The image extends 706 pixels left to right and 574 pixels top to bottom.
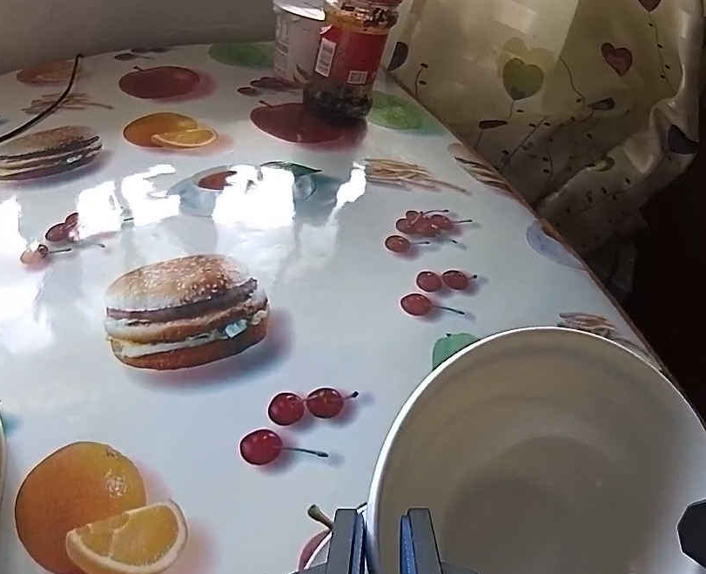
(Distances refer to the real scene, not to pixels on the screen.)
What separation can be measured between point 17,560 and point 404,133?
0.459 metres

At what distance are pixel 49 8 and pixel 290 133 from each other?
0.344 metres

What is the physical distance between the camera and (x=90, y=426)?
228 mm

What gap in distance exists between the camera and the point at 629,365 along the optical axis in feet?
0.470

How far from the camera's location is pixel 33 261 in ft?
0.959

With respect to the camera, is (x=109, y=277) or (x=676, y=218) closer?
(x=109, y=277)

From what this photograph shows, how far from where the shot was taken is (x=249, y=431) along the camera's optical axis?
247 millimetres

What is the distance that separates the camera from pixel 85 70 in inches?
19.53

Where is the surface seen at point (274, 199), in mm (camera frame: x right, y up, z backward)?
(-56, 63, -379)

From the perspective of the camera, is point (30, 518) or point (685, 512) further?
point (30, 518)

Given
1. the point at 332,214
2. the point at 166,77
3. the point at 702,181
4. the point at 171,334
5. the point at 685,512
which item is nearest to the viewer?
the point at 685,512

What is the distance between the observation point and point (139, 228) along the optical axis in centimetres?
33.0

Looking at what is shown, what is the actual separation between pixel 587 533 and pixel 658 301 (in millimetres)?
960

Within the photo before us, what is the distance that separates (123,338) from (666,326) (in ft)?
3.282

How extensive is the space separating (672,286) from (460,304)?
2.619ft

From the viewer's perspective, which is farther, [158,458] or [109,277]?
[109,277]

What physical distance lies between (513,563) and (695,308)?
0.961 metres

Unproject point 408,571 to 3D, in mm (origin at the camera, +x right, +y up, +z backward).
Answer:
(10, -50, -85)

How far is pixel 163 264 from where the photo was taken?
31.3 cm

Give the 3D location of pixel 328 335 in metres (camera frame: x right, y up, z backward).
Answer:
(-0.014, -0.027, -0.301)

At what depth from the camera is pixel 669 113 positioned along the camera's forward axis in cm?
56.4

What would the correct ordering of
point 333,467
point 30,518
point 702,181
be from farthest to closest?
point 702,181 → point 333,467 → point 30,518

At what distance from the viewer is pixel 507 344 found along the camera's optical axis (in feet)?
0.463
